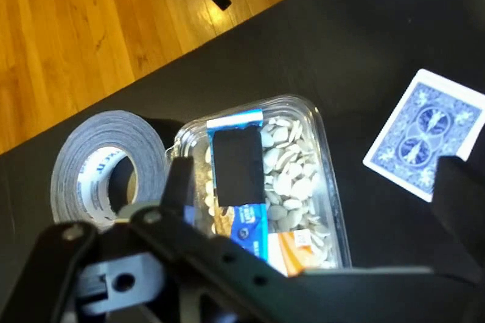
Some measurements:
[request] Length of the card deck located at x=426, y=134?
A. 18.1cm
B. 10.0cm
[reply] B
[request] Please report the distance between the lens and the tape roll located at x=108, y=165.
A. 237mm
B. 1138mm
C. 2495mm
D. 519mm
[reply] D
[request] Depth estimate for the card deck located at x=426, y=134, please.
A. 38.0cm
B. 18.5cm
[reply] A
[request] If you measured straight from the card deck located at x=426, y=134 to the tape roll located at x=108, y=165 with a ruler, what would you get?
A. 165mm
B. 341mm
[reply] B
